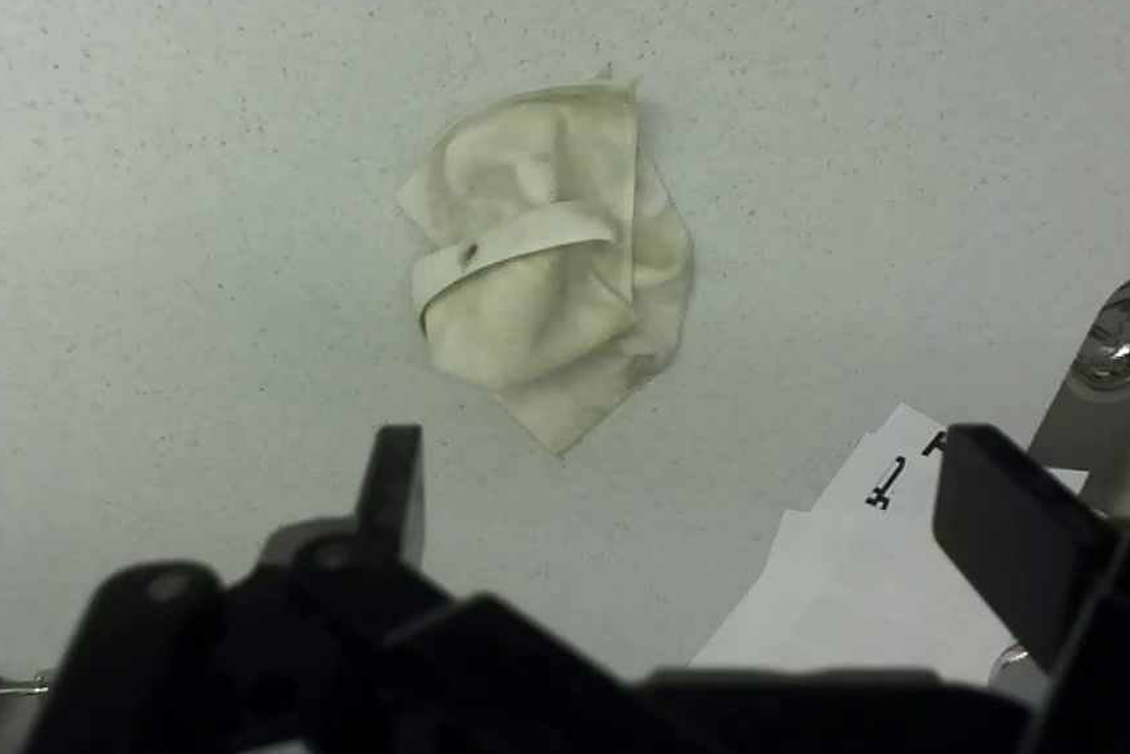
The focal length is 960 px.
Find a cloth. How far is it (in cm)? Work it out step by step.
Pixel: (554, 281)
Opposite edges: (419, 315), (682, 223)
Apparent size = sqrt((682 - 419)^2 + (315 - 223)^2) = 279 px
Real size ≈ 15.8 cm
Depth = focal length * real size / apparent size = 960 * 15.8 / 279 = 54.4 cm
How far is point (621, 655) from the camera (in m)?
0.69
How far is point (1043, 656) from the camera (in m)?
0.13
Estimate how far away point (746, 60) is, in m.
0.52
